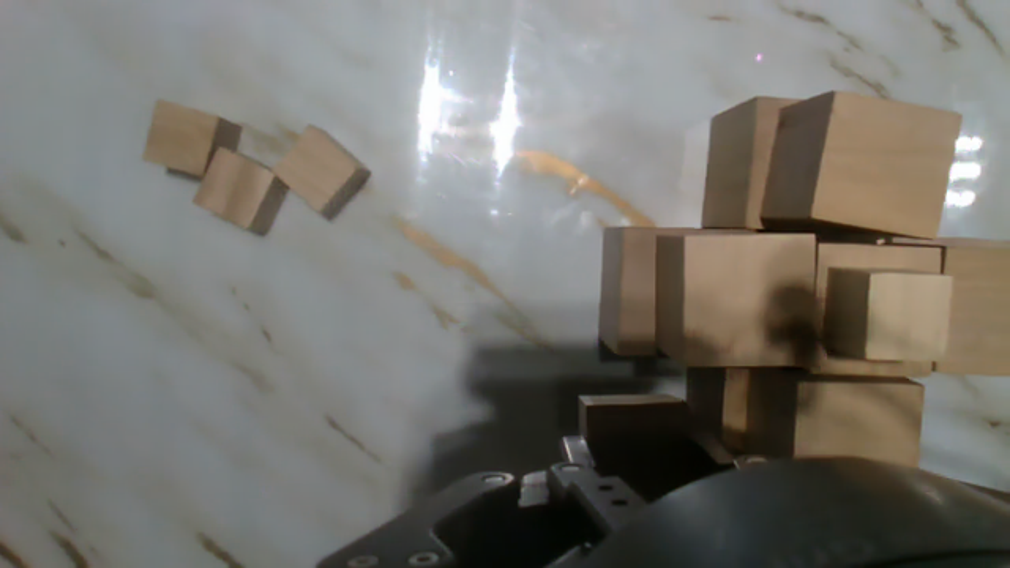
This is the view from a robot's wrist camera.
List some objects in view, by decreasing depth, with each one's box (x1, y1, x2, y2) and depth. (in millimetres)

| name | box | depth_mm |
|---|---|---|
| wooden block | [275, 126, 371, 219] | 338 |
| wooden block | [194, 148, 287, 235] | 338 |
| wooden block | [144, 101, 241, 178] | 334 |
| wooden block | [686, 368, 751, 453] | 333 |
| wooden block | [702, 96, 797, 229] | 327 |
| wooden block | [598, 227, 702, 357] | 315 |
| wooden block | [748, 369, 925, 467] | 278 |
| wooden block | [936, 240, 1010, 376] | 273 |
| wooden block | [811, 243, 942, 377] | 270 |
| wooden block | [656, 232, 816, 368] | 267 |
| wooden block | [762, 92, 961, 238] | 263 |
| wooden block | [824, 268, 953, 361] | 242 |

